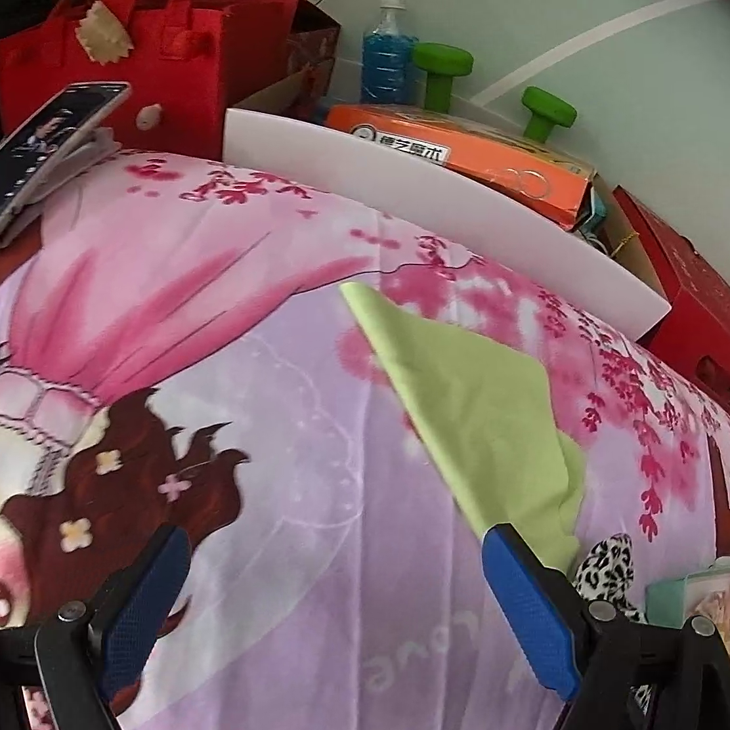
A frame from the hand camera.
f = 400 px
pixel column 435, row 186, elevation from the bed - 2.2 centimetres
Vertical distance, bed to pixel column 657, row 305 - 3.1 centimetres
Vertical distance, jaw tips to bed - 1.9 centimetres
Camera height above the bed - 14.8 centimetres
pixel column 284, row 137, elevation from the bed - 2.0 centimetres
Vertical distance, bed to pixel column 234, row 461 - 0.0 centimetres
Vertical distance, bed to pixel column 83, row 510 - 0.0 centimetres
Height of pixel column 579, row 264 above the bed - 2.0 centimetres
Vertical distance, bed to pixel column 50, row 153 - 3.5 centimetres
